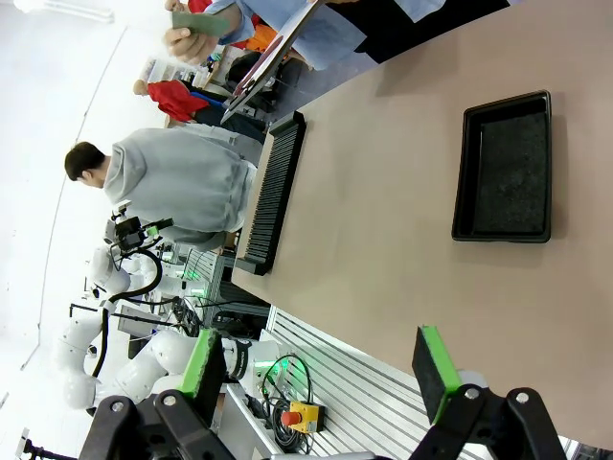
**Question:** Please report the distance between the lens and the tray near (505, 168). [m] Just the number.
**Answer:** 0.385

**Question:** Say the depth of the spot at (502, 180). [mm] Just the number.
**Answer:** 387

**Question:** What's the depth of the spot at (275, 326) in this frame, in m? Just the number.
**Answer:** 1.176

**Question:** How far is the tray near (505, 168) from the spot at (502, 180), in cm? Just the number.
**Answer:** 1.7

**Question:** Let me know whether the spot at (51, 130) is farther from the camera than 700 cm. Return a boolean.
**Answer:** false

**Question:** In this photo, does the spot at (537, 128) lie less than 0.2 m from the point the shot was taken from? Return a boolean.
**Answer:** false

